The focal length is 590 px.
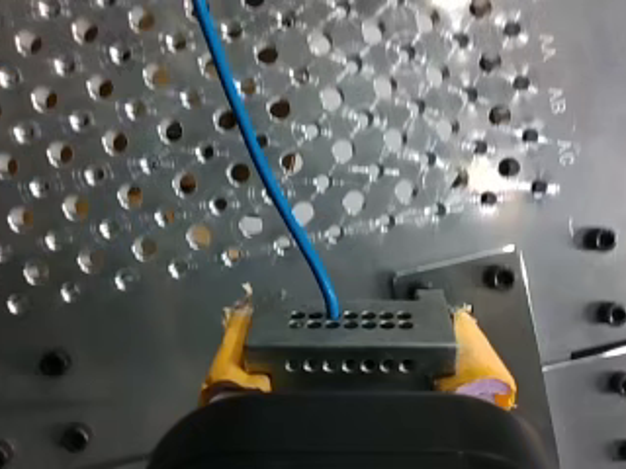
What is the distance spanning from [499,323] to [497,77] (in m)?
0.093

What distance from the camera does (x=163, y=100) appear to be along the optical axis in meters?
0.217

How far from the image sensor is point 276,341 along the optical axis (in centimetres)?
11.3

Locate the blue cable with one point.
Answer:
[261,163]

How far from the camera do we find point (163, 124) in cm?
21.8

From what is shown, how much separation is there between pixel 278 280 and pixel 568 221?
114mm

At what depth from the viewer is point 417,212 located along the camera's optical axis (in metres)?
0.223

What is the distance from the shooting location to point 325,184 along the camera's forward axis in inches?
8.76

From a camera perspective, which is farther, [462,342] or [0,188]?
[0,188]

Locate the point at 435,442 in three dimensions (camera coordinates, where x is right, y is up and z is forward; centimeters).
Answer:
(1.6, -2.7, 7.5)

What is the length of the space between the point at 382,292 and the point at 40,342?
0.424 ft

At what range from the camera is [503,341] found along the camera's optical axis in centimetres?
22.4

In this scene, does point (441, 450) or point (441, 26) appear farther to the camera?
point (441, 26)

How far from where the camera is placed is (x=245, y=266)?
223mm

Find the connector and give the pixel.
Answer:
(351, 339)

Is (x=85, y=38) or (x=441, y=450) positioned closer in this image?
(x=441, y=450)

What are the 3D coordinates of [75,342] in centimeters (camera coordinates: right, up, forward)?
(-8.9, -4.1, 22.4)

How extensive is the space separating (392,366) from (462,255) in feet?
0.403

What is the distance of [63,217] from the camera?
0.721 ft
